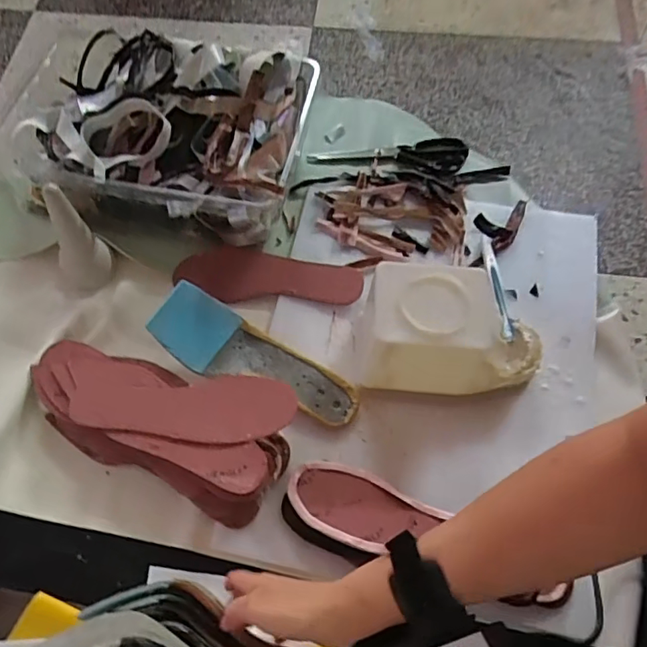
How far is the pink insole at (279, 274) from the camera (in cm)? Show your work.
Edge pixels: (172, 275), (364, 279)
True span ≈ 23.6 cm
Apparent span = √((364 - 172)² + (279 - 275)²) = 192 px
Focal length ≈ 530 px
Distance = focal length · true span / apparent span = 530 · 23.6 / 192 = 65.1 cm
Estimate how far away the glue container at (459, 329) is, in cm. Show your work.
Edge pixels: (354, 343), (541, 343)
True span ≈ 19.7 cm
Apparent span = 541 - 354 = 187 px
Distance = focal length · true span / apparent span = 530 · 19.7 / 187 = 55.8 cm
